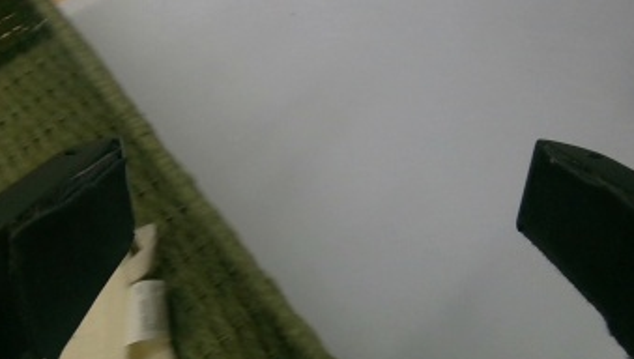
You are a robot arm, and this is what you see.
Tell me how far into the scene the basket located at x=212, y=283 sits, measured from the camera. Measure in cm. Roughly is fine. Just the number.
24
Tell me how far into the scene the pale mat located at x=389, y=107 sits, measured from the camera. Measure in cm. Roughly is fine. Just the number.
28
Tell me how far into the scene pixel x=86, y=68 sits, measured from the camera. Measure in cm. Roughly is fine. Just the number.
15
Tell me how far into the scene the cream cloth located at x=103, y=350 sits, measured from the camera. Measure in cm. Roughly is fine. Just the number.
21
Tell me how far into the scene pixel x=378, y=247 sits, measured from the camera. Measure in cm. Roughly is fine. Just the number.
25
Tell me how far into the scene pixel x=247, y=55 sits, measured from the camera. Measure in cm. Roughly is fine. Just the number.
29
